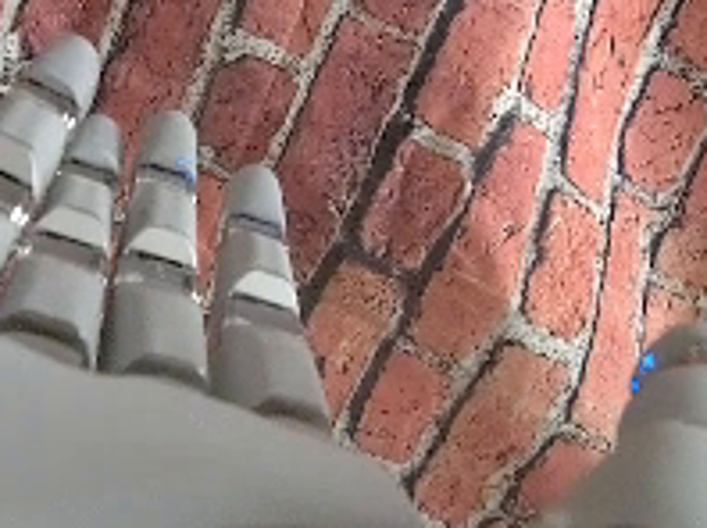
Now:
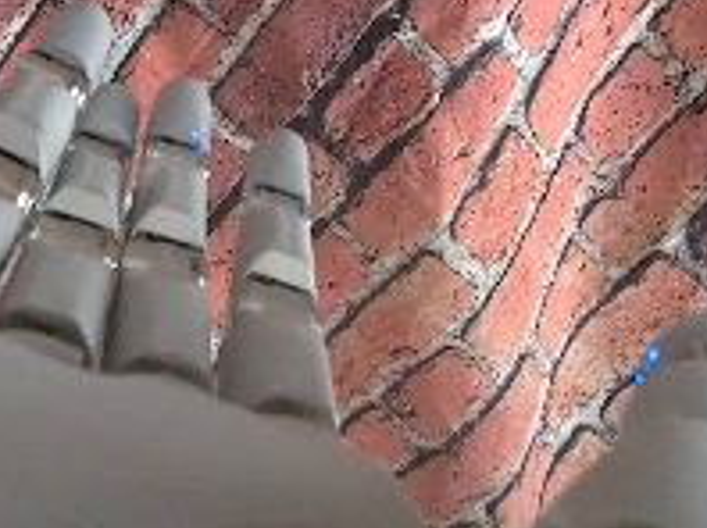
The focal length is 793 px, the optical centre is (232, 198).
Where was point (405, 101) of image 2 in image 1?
[438, 198]
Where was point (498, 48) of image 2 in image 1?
[516, 117]
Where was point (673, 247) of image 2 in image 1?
out of view
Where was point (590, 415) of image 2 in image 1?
out of view
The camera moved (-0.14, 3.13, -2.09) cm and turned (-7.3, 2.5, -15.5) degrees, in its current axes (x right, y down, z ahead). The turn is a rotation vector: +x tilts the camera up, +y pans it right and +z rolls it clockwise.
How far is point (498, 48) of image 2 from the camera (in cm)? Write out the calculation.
Same point in image 1: (516, 117)
Lens distortion: small, but non-square pixels can throw off triangulation
Depth ~ 58.6 cm
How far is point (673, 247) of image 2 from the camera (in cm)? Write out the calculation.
Same point in image 1: out of view, so can't triangulate
Depth ~ 68.3 cm
